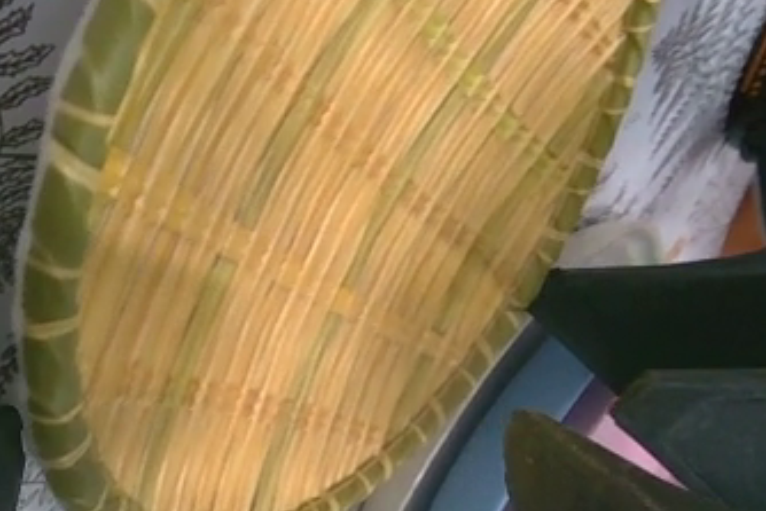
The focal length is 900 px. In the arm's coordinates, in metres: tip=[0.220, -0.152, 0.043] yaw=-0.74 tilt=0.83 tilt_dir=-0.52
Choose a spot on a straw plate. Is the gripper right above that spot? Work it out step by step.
Straw plate: pixel (354, 63)
Going straight down, the gripper lands at: (189, 382)
Offset right in the image ≈ 0.047 m
Offset up in the image ≈ 0.042 m
Image right, in the arm's axes = (cos(yaw), sin(yaw)) = (cos(-0.74), sin(-0.74)) = (0.738, -0.674)
Image up, in the arm's axes = (-sin(yaw), cos(yaw)) = (0.674, 0.738)
Move = offset right × image right + offset up × image up = 0.047 × (0.738, -0.674) + 0.042 × (0.674, 0.738) = (0.063, -0.001) m
New position = tip + move = (0.220, -0.152) + (0.063, -0.001) = (0.283, -0.153) m
Length of the move = √(0.063² + (-0.001)²) = 0.063 m
Lined up (within 0.02 m)? 0.063 ≥ 0.02, so no
